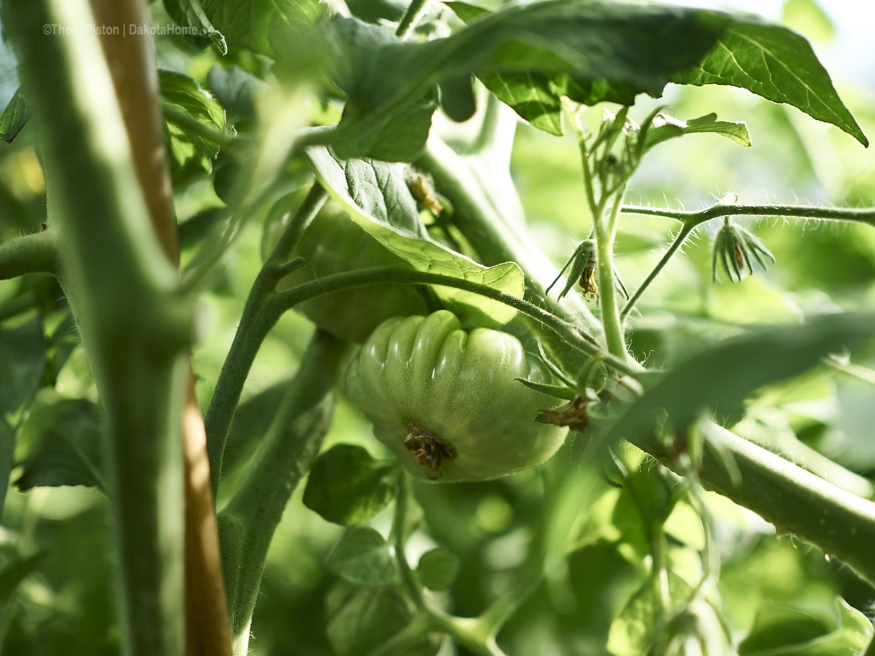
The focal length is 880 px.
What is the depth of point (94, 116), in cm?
15.2
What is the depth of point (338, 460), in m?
0.306
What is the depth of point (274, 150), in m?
0.157
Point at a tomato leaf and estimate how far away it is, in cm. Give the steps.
Pixel: (410, 236)
Edges: (311, 147), (510, 318)
Apparent span = sqrt((510 - 311)^2 + (318 - 147)^2) = 262 px
Actual span: about 7.3 cm
Depth = focal length * actual span / apparent span = 880 * 7.3 / 262 = 24.5 cm
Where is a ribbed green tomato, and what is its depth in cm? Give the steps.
Pixel: (451, 399)
Edges: (359, 353), (557, 448)
Apparent span = sqrt((557 - 359)^2 + (448 - 353)^2) = 220 px
Actual span: about 6.5 cm
Depth = focal length * actual span / apparent span = 880 * 6.5 / 220 = 26.0 cm
